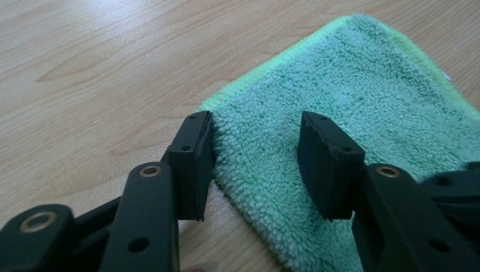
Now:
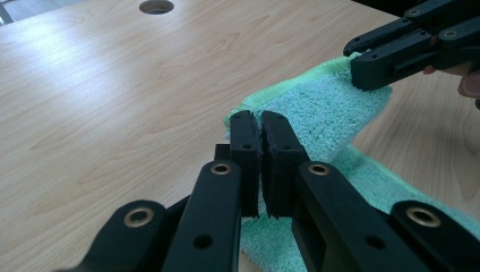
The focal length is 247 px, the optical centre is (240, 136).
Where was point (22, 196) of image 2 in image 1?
[24, 163]
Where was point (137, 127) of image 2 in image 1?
[204, 67]
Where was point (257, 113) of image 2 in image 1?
moved
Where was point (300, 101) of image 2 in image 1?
moved
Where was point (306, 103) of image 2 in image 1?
moved
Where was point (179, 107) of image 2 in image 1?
[270, 40]
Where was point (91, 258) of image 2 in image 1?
on the gripper
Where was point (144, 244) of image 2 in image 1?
on the gripper
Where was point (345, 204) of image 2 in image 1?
on the gripper
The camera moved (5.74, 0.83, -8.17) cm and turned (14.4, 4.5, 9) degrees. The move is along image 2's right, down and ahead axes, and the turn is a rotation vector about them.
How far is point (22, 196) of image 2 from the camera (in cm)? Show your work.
Same point in image 1: (24, 163)
Lens distortion: small
Corrected for the turn = (24, 163) rotated by (-14.4, -4.5, -9) degrees = (-20, 276)
Parallax in y = 276 - 196 = 80 px
Pixels from centre = 276 - 136 = 140 px
Depth = (focal length * move down - pixels from centre * move ahead) / parallax = (247 * 0.83 - 140 * (-8.17)) / 80 = (205.01 - (-1143.8)) / 80 = 1348.81 / 80 = 16.9 cm
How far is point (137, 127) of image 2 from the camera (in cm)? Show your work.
Same point in image 1: (204, 67)
Lens distortion: small
Corrected for the turn = (204, 67) rotated by (-14.4, -4.5, -9) degrees = (180, 138)
Parallax in x = 180 - 137 = 43 px
Pixels from centre = 180 - 240 = -60 px
Depth = (focal length * move right - pixels from centre * move ahead) / parallax = (247 * 5.74 - (-60) * (-8.17)) / 43 = (1417.78 - 490.2) / 43 = 927.58 / 43 = 21.6 cm
